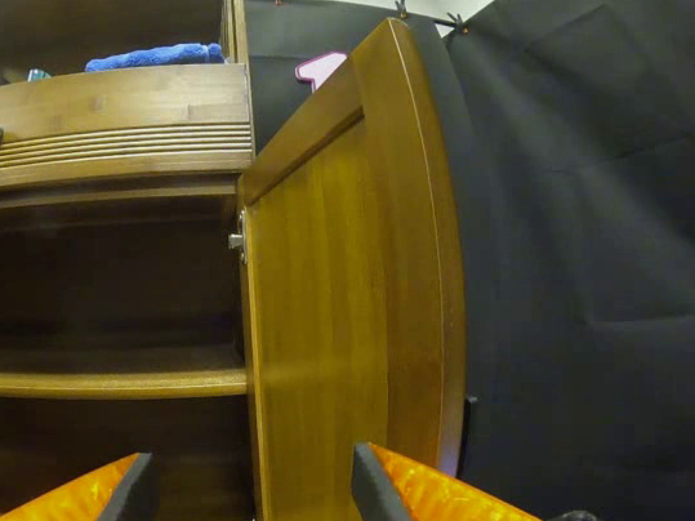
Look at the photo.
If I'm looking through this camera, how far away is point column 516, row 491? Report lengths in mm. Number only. 870
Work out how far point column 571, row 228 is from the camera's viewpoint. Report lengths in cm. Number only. 91.6
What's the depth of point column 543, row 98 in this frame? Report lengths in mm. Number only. 973
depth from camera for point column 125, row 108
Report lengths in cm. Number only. 38.1
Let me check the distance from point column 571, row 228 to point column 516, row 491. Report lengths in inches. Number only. 29.8
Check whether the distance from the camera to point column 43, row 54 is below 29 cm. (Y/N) N
